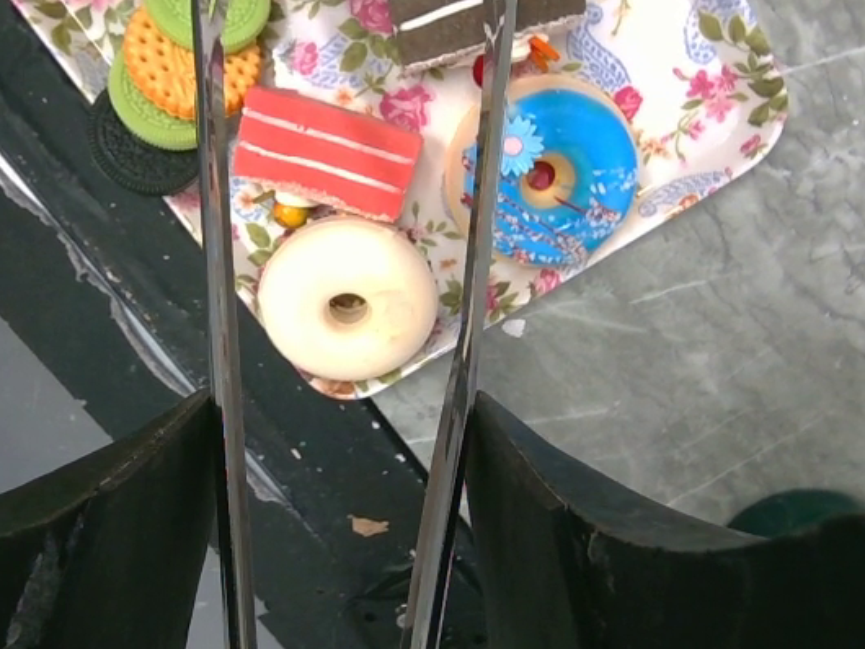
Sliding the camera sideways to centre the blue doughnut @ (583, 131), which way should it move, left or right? Right.
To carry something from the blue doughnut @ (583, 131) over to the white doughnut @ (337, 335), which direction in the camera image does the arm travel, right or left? Left.
